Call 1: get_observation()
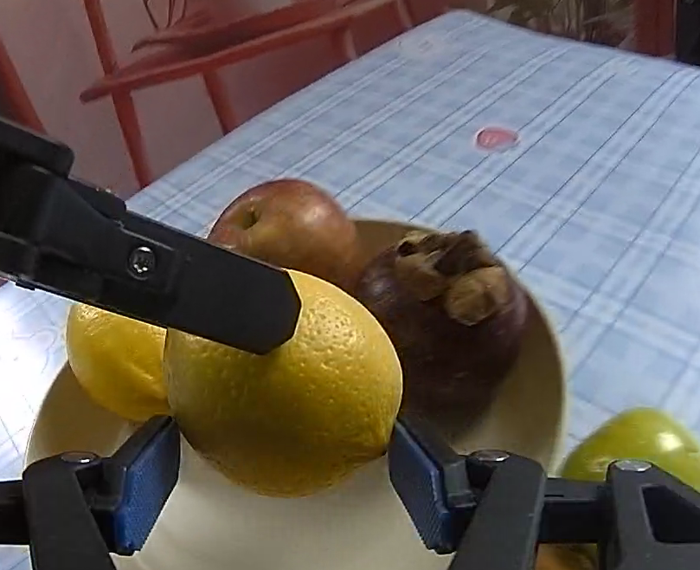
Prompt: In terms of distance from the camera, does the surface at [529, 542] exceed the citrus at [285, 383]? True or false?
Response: false

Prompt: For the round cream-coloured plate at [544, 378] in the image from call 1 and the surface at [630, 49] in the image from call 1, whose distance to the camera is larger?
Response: The surface at [630, 49] in the image from call 1 is more distant.

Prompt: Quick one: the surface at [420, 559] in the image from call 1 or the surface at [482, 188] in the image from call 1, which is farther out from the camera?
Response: The surface at [482, 188] in the image from call 1.

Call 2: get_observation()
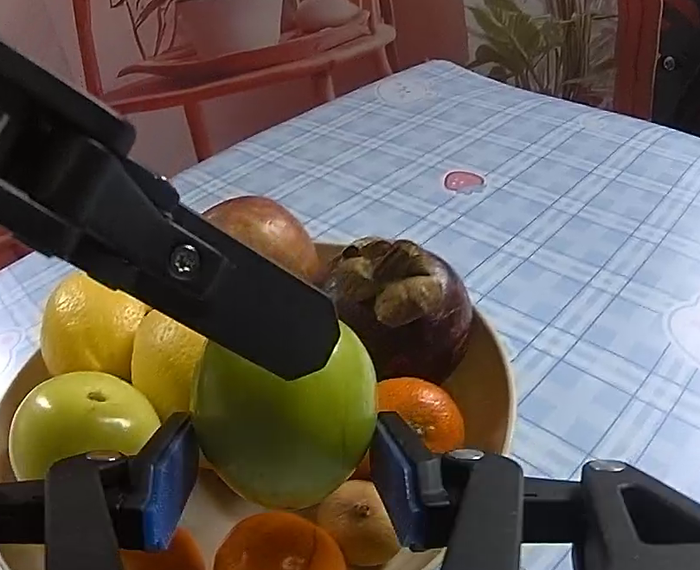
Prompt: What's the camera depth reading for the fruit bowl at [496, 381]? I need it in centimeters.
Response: Maybe 21.5 cm.

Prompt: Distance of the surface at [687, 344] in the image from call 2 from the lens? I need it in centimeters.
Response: 24.8 cm from the camera.

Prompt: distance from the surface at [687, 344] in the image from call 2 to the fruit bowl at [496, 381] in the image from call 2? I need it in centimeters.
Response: I'd say 9.9 cm.

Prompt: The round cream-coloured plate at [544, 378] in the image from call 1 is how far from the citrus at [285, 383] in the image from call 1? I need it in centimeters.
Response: The distance is about 11.2 cm.

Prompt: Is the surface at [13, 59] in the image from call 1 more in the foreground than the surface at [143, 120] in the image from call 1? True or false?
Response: true

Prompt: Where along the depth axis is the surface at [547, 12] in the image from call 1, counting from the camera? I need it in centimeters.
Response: Somewhere near 89.3 cm.

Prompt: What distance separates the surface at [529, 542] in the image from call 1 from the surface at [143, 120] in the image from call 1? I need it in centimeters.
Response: roughly 83.1 cm

